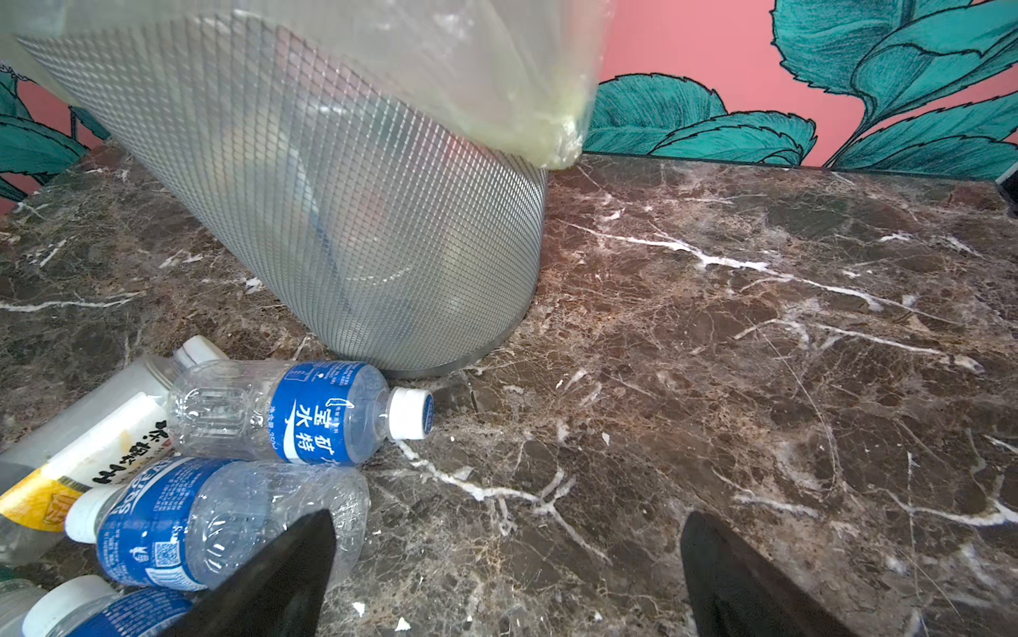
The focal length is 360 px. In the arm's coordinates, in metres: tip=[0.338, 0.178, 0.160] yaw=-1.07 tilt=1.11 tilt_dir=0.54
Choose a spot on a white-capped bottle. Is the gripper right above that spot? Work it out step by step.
White-capped bottle: pixel (82, 609)
Going straight down, the gripper lands at: (521, 577)
Offset right in the picture ≈ -0.224 m
Offset up in the picture ≈ -0.013 m
Picture right, in the arm's axes = (cos(yaw), sin(yaw)) = (cos(-1.07), sin(-1.07)) = (0.480, -0.877)
Picture up, in the arm's axes = (-sin(yaw), cos(yaw)) = (0.877, 0.480)
Move = offset right × picture right + offset up × picture up = -0.224 × (0.480, -0.877) + (-0.013) × (0.877, 0.480) = (-0.119, 0.190) m
Target = tip + move = (0.338, 0.178) + (-0.119, 0.190) = (0.219, 0.368) m
Length of the move = √((-0.119)² + 0.190²) = 0.224 m
Lined up (within 0.02 m)? 0.224 ≥ 0.02, so no
